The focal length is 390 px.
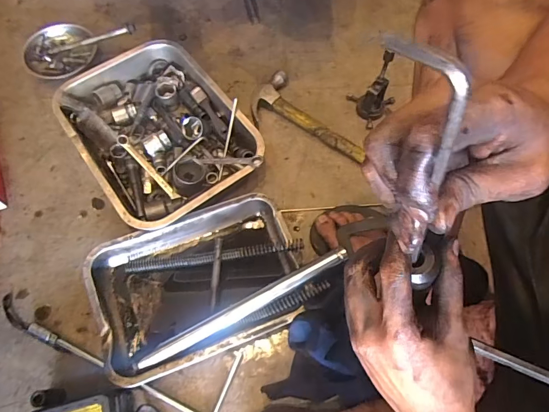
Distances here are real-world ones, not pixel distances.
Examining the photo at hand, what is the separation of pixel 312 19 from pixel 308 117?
0.335m

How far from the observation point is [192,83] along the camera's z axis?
75.7cm

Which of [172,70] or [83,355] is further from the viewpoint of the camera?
[172,70]

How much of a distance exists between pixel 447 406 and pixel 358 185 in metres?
0.485

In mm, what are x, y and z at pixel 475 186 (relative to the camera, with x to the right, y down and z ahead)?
(100, -10, 192)

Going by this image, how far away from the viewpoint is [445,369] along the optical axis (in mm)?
238

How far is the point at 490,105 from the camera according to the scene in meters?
0.171

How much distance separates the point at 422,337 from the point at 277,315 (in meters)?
0.343

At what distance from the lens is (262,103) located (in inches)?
30.29

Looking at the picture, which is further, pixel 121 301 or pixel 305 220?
pixel 305 220

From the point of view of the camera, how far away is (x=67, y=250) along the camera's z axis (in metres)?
0.652

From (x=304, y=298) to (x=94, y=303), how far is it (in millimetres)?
308

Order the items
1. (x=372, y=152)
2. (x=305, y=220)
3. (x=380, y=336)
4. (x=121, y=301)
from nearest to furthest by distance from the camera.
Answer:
(x=372, y=152) < (x=380, y=336) < (x=121, y=301) < (x=305, y=220)

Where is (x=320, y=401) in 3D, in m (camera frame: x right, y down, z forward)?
(0.065, 0.280, 0.553)

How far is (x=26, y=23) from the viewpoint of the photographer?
35.75 inches

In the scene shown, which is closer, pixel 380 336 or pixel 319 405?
pixel 380 336

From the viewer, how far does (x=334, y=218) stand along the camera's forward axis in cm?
64.2

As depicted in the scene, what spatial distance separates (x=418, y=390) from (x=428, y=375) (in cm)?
1.4

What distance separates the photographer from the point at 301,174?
2.351 ft

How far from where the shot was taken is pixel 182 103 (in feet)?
2.565

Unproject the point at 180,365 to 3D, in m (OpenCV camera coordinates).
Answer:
(-0.128, 0.217, 0.526)

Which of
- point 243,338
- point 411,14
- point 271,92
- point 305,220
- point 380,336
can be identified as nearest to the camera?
point 380,336

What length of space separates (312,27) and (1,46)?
0.715 metres
